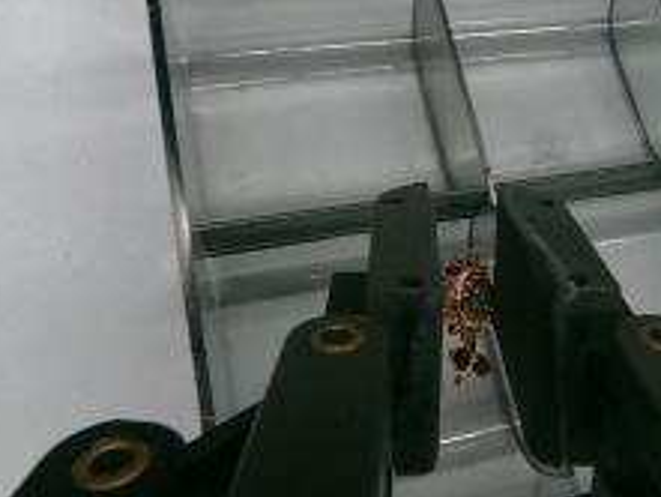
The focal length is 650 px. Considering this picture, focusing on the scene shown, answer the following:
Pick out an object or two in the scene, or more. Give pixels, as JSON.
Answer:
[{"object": "small gold-and-dark-red trinket", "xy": [468, 315]}]

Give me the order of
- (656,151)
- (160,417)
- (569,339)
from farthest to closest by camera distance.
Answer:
(656,151), (160,417), (569,339)

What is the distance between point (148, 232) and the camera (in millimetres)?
152

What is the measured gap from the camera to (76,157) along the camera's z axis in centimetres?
15.7

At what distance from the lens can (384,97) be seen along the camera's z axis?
16.5cm

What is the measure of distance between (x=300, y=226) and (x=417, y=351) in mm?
67

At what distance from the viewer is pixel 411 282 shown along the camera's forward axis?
3.35 inches

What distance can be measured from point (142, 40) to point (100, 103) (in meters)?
0.020

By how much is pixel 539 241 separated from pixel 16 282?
11.2cm

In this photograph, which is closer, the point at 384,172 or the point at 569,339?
the point at 569,339

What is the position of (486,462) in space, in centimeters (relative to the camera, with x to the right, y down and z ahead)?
(3.5, 4.7, 14.1)

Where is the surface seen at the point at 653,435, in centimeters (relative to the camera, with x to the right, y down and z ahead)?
(3.2, 1.8, 6.0)

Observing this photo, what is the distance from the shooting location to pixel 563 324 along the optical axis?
0.253 feet

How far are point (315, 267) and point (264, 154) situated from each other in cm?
3.1

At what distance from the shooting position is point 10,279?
0.147 meters

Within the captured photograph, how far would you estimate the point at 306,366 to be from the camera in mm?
71

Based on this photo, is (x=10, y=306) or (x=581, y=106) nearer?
(x=10, y=306)

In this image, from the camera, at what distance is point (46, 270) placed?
5.83 inches
